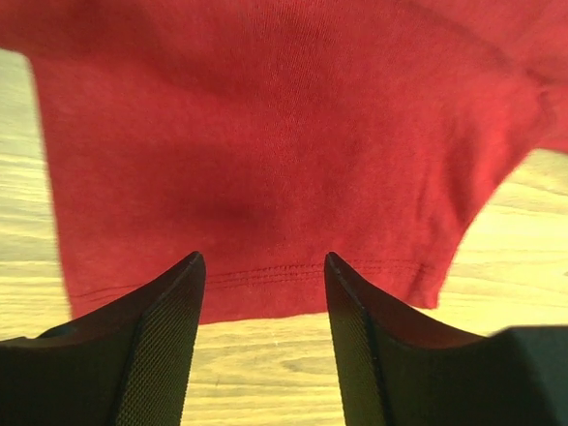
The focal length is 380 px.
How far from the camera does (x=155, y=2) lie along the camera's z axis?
0.127 metres

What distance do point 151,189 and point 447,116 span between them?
0.423 feet

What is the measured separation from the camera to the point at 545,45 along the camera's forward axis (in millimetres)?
154

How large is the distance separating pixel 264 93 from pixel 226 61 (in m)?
0.018

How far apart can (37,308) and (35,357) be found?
5.99 inches

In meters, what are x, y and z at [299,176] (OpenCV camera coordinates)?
(0.007, -0.016, 0.167)

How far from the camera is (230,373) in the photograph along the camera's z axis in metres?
0.212

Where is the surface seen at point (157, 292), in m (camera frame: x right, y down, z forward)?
(-0.034, 0.021, 0.101)

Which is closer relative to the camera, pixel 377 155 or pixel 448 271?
pixel 377 155

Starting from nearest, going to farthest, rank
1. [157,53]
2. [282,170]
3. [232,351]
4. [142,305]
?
[142,305], [157,53], [282,170], [232,351]

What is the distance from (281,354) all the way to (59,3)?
189 millimetres

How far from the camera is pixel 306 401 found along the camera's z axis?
0.234 metres

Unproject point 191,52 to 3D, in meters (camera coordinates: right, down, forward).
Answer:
(-0.034, -0.058, 0.136)

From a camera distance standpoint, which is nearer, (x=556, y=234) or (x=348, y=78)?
(x=348, y=78)

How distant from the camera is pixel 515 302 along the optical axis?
22.8 centimetres

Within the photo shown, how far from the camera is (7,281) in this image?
0.540 ft

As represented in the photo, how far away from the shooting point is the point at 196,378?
209 mm

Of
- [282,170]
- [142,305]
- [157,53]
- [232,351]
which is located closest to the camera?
[142,305]

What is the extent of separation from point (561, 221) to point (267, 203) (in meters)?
0.163

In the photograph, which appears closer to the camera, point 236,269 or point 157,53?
point 157,53

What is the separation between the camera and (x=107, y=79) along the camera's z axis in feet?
0.442

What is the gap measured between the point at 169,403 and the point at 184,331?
22 mm

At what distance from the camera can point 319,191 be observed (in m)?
0.172
